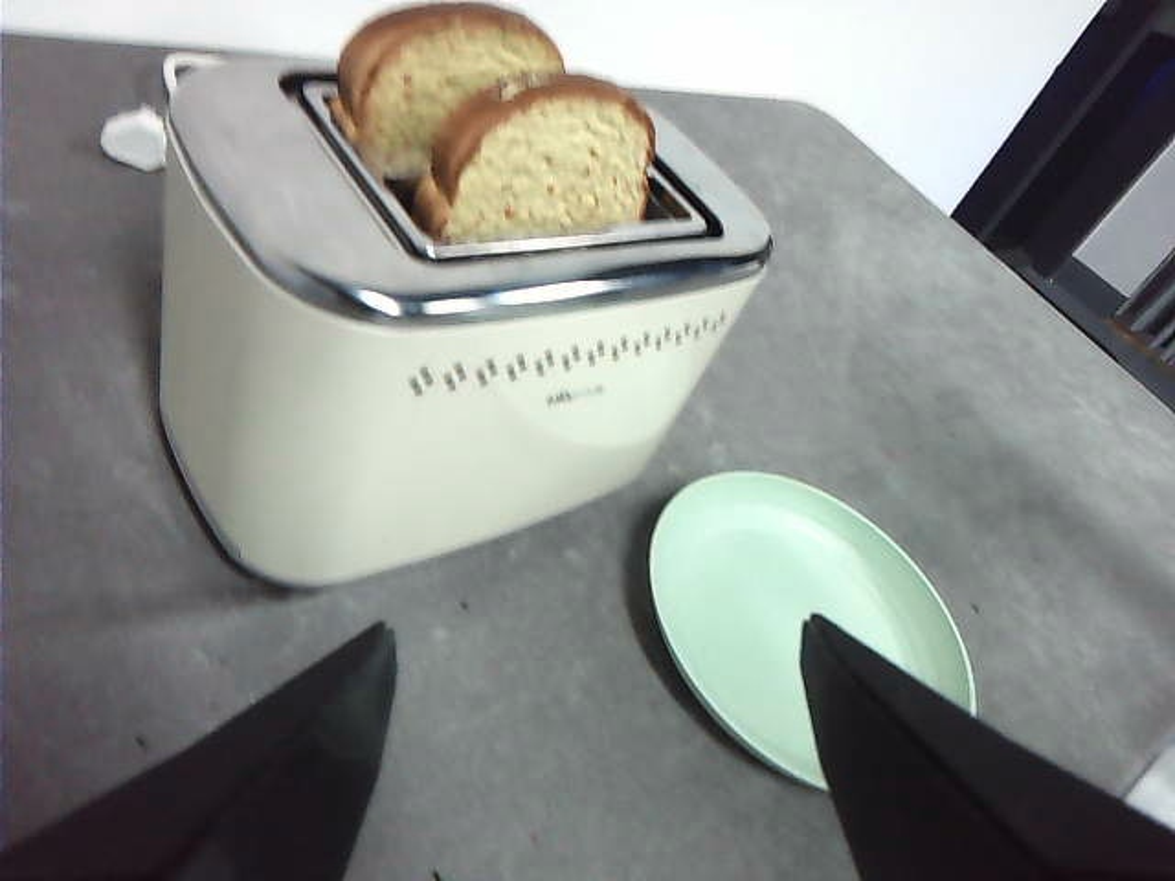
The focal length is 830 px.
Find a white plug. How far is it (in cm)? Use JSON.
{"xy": [134, 138], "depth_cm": 54.3}
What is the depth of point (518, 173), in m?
0.32
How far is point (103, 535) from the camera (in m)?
0.37
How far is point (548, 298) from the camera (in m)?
0.30
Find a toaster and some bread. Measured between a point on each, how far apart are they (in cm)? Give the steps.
Toaster: at (425, 386), depth ≈ 29.9 cm
Bread: at (546, 166), depth ≈ 32.7 cm
Offset in the image plane ≈ 9.8 cm
Depth offset = 32.7 - 29.9 = 2.8 cm
Total distance = √(offset in the image plane² + depth offset²) = √(9.8² + 2.8²) = 10.2 cm
